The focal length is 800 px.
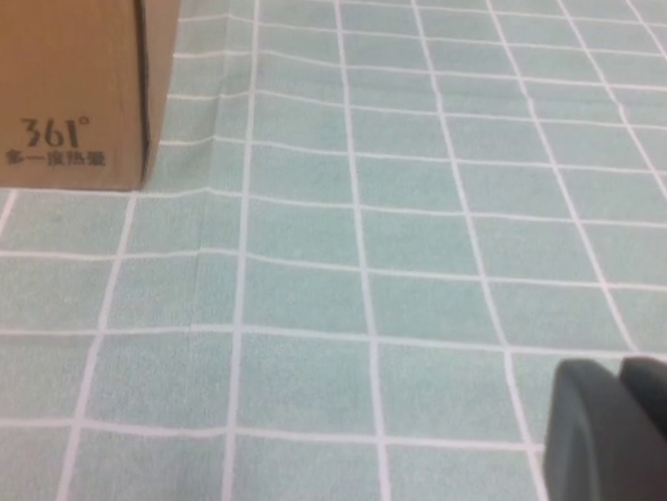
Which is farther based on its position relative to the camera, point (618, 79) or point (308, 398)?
point (618, 79)

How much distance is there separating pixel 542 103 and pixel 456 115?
1.86 inches

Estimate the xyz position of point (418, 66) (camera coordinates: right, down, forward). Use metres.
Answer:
(0.044, -0.097, 0.428)

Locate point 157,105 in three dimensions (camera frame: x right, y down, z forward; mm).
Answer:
(-76, -63, 348)

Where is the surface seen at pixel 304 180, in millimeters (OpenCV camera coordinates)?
(-13, -30, 349)

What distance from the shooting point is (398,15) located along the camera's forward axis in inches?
18.51

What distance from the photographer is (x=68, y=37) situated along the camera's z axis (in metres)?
0.282

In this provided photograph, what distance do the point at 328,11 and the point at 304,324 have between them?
0.246 metres

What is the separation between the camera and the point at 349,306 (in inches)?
11.56

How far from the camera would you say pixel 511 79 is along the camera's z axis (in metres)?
0.424

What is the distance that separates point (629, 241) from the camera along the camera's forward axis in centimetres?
33.4

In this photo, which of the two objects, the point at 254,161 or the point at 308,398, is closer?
the point at 308,398

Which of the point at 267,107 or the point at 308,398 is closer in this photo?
the point at 308,398

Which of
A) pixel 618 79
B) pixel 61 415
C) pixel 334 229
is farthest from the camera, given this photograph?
pixel 618 79

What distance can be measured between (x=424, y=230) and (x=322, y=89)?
0.113 m

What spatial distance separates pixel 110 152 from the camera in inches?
12.53

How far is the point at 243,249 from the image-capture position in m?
0.313

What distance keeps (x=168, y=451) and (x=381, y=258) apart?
0.116 m

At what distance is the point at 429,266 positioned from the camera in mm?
313

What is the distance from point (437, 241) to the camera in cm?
32.5

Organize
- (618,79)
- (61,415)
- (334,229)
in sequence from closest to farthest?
1. (61,415)
2. (334,229)
3. (618,79)

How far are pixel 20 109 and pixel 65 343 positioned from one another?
0.094m

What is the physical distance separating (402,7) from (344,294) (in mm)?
243
